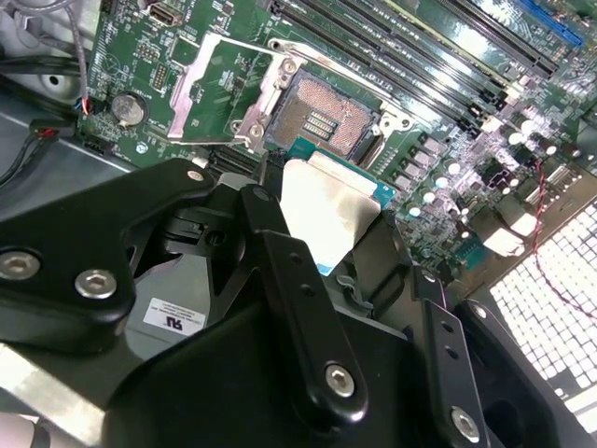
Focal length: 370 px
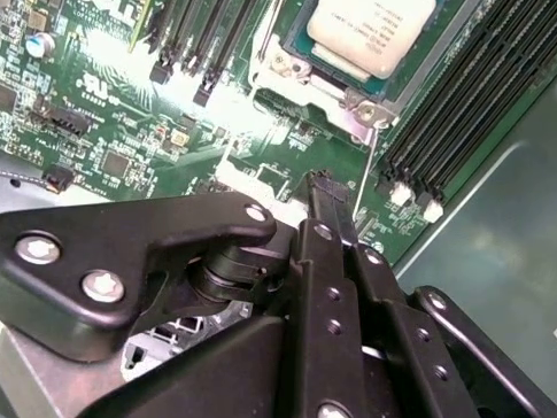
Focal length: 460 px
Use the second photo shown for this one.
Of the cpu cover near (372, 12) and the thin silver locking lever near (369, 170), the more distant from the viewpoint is the thin silver locking lever.
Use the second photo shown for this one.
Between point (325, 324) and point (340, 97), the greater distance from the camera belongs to point (340, 97).
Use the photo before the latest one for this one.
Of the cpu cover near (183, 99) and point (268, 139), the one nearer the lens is the cpu cover near (183, 99).
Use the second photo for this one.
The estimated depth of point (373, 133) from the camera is 21.3 centimetres.
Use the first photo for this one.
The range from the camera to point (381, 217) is 14.9 centimetres.
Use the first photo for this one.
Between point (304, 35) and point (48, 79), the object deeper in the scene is point (48, 79).
